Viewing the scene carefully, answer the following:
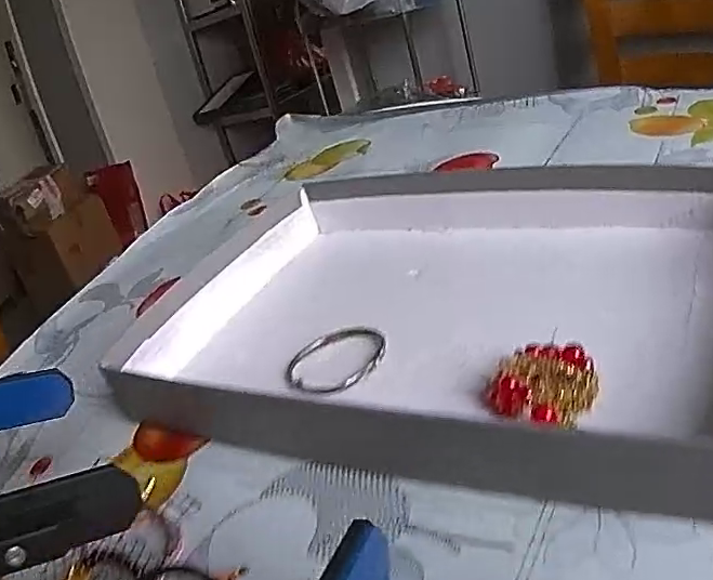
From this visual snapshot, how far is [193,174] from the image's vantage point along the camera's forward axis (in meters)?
2.645

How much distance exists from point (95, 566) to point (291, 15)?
8.545ft

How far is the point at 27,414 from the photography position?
0.233m

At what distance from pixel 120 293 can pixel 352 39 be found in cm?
120.5

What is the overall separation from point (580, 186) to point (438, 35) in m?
1.112

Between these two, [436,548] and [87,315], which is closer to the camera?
[436,548]

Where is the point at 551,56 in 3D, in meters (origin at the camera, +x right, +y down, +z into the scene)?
(0.373, -0.488, 1.273)

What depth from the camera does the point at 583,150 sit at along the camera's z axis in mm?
450

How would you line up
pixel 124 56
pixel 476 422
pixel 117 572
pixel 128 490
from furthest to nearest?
pixel 124 56 → pixel 117 572 → pixel 476 422 → pixel 128 490

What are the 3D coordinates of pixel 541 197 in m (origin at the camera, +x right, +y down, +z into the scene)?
(0.098, -0.051, 0.349)

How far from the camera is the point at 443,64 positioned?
1.367 meters

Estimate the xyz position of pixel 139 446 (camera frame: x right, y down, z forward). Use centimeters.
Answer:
(-11.1, 7.2, 31.2)

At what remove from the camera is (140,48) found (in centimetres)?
234.8

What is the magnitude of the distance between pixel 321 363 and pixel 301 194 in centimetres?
15.7

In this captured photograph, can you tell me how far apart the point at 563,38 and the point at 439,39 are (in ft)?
0.845

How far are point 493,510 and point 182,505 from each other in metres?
0.134

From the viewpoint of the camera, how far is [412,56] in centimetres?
120.2

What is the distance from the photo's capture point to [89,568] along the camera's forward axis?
0.238 meters

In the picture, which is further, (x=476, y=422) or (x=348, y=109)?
(x=348, y=109)

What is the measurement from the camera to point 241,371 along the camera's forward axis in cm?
33.1

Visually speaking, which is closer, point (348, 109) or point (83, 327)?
point (83, 327)

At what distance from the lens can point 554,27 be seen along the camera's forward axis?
4.059 ft

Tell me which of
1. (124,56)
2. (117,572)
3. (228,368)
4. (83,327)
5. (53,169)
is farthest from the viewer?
(124,56)
